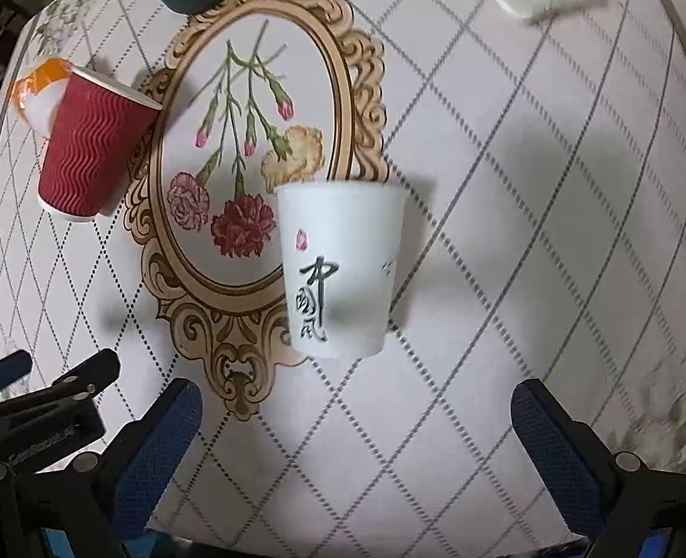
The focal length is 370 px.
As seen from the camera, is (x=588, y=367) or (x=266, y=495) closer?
(x=588, y=367)

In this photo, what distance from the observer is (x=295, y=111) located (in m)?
0.225

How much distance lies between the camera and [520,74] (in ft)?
0.657

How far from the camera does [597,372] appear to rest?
20.2cm

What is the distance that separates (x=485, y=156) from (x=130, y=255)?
25.8 cm

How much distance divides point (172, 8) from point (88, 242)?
207 millimetres

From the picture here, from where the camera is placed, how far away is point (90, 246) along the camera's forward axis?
0.255 m

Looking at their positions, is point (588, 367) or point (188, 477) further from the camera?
point (188, 477)

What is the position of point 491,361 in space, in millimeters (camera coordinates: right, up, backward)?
(91, -51, -213)

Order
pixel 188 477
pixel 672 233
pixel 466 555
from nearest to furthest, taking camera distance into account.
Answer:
1. pixel 672 233
2. pixel 466 555
3. pixel 188 477

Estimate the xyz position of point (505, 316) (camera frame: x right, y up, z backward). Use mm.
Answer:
(99, -23, -211)

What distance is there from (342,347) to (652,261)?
220mm

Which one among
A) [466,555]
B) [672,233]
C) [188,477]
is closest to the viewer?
[672,233]

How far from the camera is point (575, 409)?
0.672 ft

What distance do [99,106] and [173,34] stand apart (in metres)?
0.100

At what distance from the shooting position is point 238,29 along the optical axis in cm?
22.7

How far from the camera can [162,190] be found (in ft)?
0.794

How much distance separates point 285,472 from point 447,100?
27.5cm

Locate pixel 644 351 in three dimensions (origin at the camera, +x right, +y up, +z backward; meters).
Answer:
(0.212, -0.053, -0.195)

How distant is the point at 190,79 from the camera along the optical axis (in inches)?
9.24

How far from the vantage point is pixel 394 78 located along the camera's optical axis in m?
0.213

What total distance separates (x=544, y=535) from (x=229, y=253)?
0.320m

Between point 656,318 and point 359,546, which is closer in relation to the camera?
point 656,318
